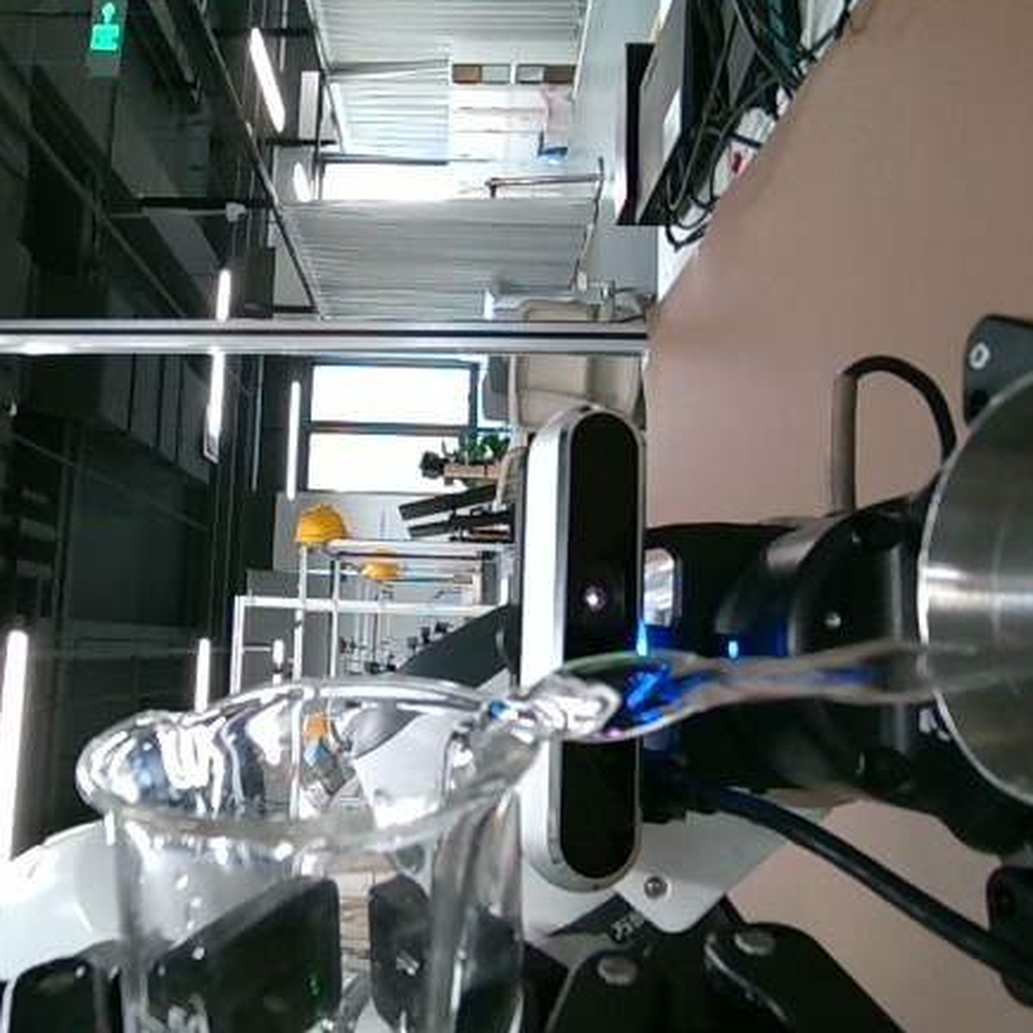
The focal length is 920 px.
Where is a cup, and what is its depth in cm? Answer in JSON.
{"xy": [317, 856], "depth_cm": 9.4}
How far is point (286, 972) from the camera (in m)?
0.095
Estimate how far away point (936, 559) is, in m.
0.167
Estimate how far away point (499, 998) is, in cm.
10.7
